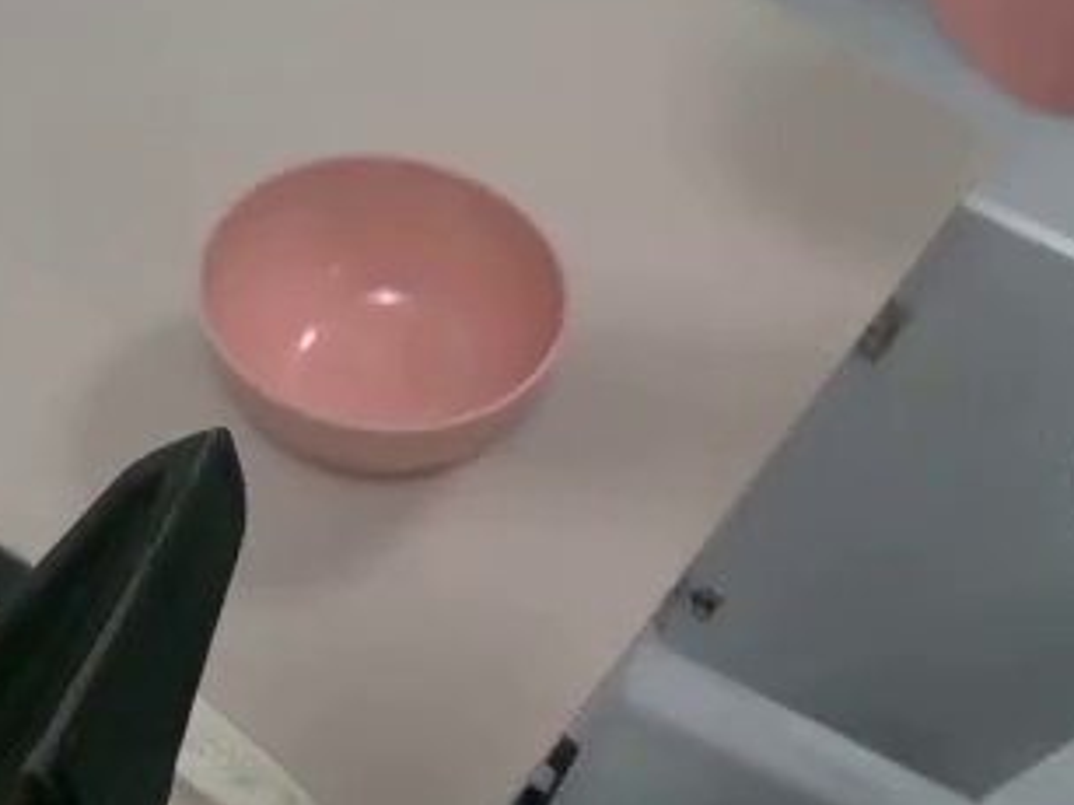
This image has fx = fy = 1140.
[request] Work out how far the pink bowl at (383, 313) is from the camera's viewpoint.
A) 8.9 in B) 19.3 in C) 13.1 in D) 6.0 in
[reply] B
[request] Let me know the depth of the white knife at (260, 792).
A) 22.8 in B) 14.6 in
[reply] B
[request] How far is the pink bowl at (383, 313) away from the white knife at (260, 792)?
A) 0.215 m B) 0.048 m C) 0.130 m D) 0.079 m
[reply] A
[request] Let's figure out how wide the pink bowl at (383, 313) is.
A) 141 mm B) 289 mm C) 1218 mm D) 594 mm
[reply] A
